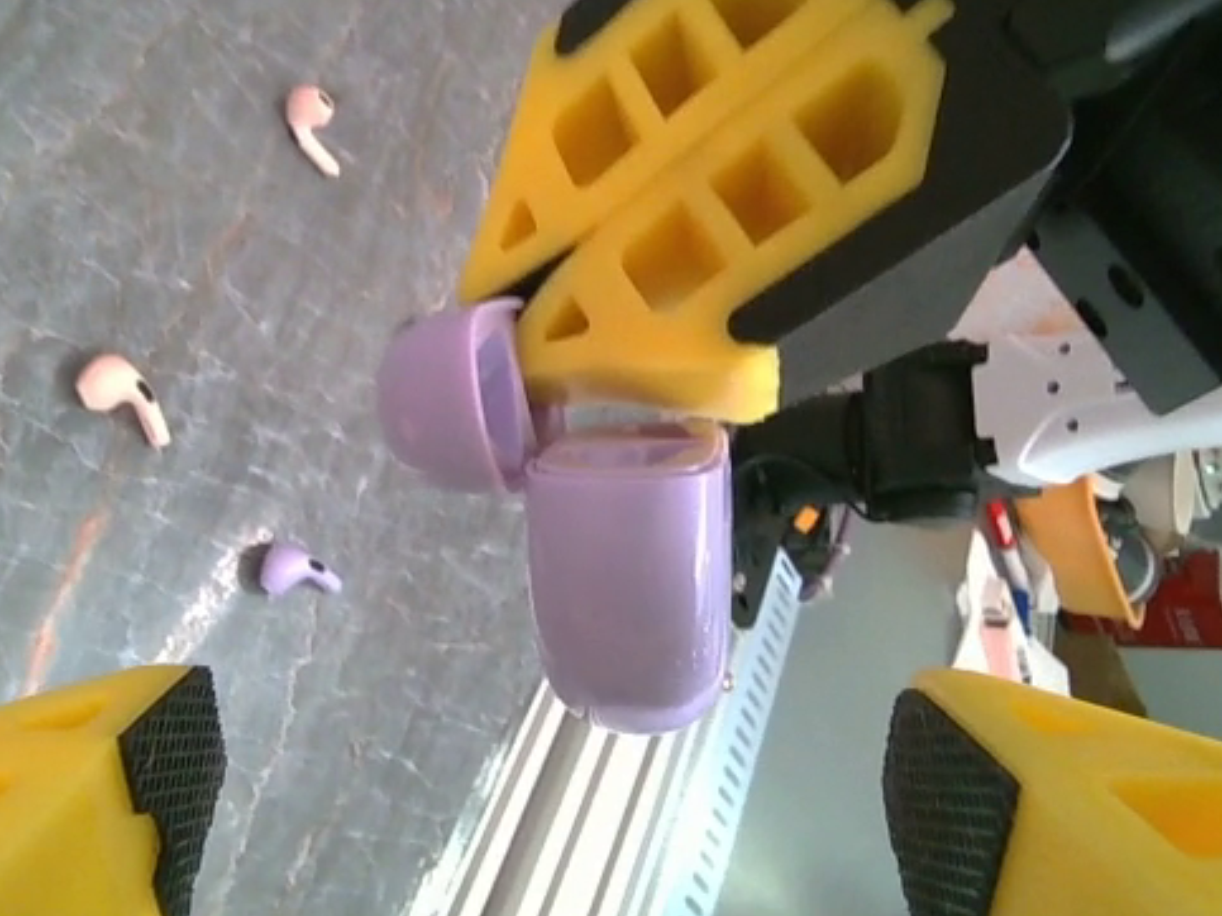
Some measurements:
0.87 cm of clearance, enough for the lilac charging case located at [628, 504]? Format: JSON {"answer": false}
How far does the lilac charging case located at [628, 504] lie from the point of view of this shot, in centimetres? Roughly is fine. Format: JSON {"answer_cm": 9}
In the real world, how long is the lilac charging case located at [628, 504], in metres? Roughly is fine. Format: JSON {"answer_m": 0.03}
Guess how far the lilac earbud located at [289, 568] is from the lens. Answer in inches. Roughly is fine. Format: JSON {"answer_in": 13}
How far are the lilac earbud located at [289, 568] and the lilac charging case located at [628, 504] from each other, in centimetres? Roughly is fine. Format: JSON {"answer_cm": 25}
